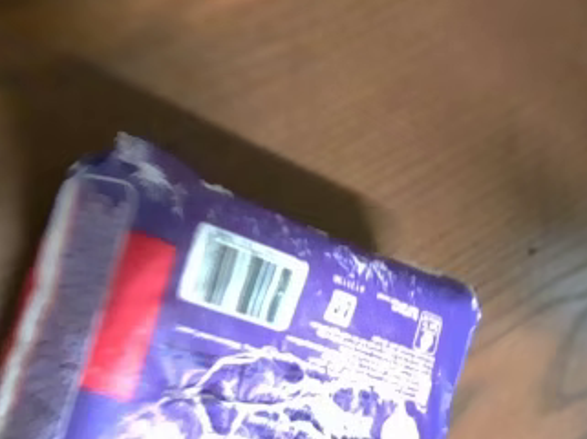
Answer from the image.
### Tell me how wide the barcode is. Measure in cm. Roughly is fine.
2

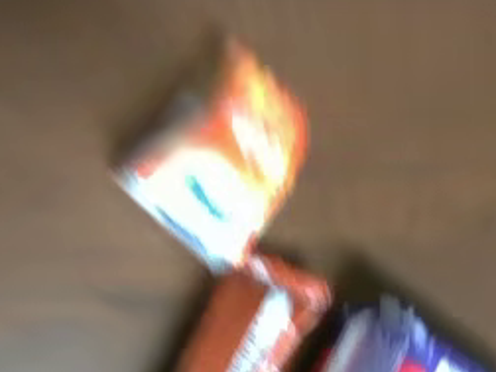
### Tell me how wide the packet @ (x=207, y=174) is. Measure in cm. Roughly is fine.
7

